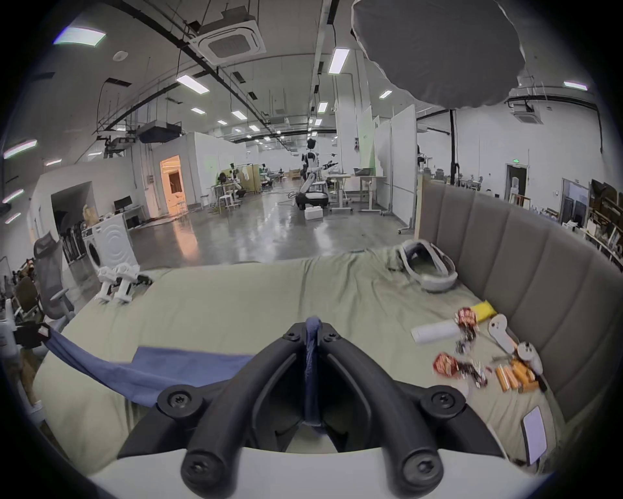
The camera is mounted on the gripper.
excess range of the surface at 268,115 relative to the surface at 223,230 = 2.62m
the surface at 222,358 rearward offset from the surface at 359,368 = 0.33m
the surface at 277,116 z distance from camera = 6.07m
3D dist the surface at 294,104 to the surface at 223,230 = 6.00m
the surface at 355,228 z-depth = 2.78m
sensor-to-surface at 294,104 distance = 5.83m
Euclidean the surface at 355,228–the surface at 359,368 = 2.82m
